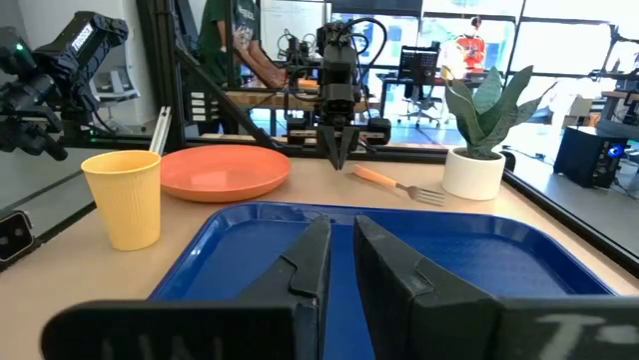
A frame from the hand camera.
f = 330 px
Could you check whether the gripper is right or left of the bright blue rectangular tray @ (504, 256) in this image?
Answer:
Left
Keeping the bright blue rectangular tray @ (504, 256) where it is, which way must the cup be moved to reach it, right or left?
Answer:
Right
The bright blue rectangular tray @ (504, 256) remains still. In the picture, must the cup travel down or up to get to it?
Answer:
Down
